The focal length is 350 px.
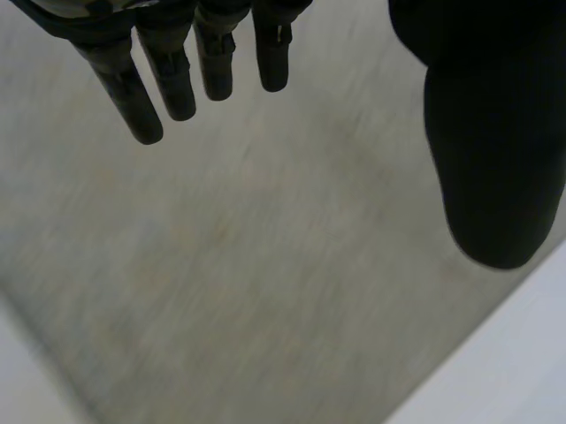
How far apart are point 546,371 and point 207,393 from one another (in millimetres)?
462

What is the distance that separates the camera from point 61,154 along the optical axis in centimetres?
55.7

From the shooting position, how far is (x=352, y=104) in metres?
0.648

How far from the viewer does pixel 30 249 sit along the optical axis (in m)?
0.525

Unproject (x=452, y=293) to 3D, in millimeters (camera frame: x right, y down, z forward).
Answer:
(299, 140, 613)

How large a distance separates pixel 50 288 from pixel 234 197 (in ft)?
1.021

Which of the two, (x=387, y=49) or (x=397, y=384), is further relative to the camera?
(x=387, y=49)

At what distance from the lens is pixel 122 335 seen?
1.716 ft

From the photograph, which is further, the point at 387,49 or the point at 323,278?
the point at 387,49

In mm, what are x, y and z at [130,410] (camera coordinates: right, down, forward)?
(-226, 289, 507)

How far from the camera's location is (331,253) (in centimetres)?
59.2

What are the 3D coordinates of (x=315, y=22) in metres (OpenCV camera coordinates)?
(0.061, -0.373, 0.667)

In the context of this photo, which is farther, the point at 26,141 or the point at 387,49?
the point at 387,49

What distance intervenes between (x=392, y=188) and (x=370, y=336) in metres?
0.261

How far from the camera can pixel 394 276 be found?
0.602 m

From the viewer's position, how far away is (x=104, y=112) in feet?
1.896

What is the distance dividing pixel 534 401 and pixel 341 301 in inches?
10.82

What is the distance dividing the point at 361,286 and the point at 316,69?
1.334 feet

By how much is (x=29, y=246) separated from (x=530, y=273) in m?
0.857

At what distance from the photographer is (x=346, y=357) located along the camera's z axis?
56.6 centimetres

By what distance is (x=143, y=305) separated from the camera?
535mm
